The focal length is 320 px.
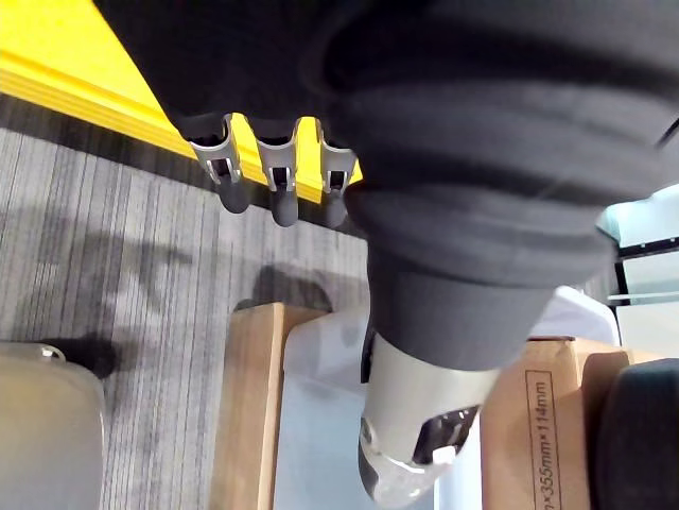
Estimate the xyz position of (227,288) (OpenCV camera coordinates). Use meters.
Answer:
(-0.228, 0.041, 0.611)

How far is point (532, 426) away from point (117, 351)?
55.4cm

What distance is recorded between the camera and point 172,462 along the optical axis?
0.512 meters

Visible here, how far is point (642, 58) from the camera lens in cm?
4.4

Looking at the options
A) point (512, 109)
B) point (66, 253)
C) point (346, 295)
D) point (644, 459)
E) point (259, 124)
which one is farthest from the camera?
point (346, 295)

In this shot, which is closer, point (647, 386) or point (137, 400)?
point (647, 386)

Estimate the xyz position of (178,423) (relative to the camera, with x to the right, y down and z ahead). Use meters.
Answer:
(-0.274, 0.253, 0.526)

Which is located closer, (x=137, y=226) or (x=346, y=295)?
(x=137, y=226)

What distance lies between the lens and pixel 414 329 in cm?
6.5

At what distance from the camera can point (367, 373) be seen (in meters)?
0.090

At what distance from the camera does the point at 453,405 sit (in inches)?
2.66

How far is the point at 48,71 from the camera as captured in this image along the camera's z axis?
32.4cm

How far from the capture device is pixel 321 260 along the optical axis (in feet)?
2.476

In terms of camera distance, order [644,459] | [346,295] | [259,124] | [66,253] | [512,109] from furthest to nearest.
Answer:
[346,295] > [66,253] > [644,459] > [259,124] > [512,109]

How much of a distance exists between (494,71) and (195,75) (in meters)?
0.065

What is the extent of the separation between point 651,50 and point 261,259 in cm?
65.9

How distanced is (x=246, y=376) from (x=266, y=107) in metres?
0.558

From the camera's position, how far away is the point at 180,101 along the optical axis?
8.5cm

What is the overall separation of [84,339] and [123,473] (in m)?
0.205

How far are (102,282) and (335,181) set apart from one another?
52.4cm

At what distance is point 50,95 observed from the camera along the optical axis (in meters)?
0.334

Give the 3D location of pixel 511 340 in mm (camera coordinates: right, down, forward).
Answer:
(32, 14, 63)
